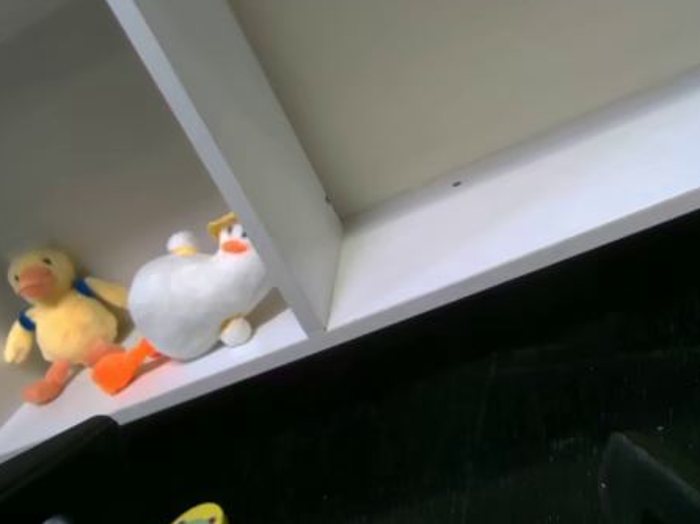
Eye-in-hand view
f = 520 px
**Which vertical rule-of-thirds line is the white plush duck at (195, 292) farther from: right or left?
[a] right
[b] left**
[a] right

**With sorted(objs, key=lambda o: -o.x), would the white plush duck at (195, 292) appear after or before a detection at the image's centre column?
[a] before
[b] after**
[b] after

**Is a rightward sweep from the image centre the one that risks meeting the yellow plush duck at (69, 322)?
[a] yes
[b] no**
[b] no

